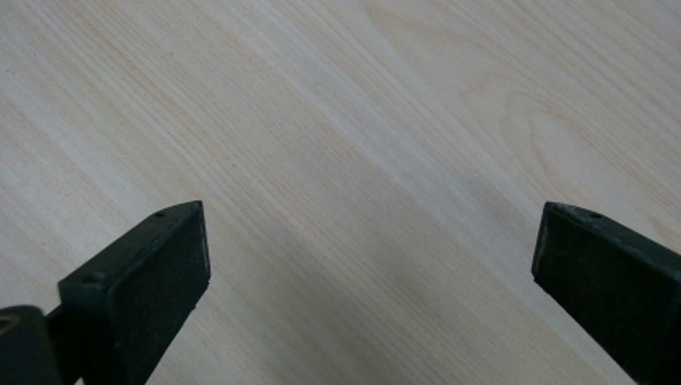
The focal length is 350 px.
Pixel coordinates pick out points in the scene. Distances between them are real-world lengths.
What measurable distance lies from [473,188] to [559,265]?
6.5cm

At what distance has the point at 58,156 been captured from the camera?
12.9 centimetres

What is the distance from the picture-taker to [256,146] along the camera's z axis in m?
0.139

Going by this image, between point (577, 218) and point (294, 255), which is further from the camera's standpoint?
point (294, 255)

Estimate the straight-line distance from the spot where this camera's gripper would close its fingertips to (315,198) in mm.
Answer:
31

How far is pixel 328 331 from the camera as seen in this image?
0.420 ft

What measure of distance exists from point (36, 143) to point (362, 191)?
124mm

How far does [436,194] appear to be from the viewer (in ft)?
0.471

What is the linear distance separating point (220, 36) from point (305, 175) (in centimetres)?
7.0

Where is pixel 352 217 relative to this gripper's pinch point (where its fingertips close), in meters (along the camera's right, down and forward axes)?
(-0.004, 0.003, 0.025)

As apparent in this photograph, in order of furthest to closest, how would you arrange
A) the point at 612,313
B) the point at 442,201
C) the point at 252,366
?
the point at 442,201 → the point at 252,366 → the point at 612,313

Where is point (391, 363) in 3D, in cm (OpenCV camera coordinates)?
(1.9, 6.3, 12.8)

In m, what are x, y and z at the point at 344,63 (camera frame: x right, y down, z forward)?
(0.002, -0.056, 0.151)

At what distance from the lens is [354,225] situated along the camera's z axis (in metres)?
0.137

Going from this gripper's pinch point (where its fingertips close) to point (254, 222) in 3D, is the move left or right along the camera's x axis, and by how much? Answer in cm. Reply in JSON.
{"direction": "left", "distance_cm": 4.1}

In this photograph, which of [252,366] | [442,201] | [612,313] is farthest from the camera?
[442,201]

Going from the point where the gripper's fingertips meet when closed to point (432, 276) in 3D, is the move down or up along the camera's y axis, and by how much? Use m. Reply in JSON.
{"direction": "down", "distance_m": 0.027}

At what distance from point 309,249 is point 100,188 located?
0.265ft

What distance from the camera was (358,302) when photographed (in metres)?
0.131

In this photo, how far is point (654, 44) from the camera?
0.567 feet

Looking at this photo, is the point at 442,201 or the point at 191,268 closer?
the point at 191,268

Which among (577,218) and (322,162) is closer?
(577,218)

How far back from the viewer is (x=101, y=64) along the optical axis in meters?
0.138

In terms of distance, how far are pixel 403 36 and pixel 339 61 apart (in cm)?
3.3

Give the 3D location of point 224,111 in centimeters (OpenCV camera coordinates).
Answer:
(-4.7, -3.2, 14.0)

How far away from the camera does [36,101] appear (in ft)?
0.433

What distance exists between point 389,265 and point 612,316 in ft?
0.245
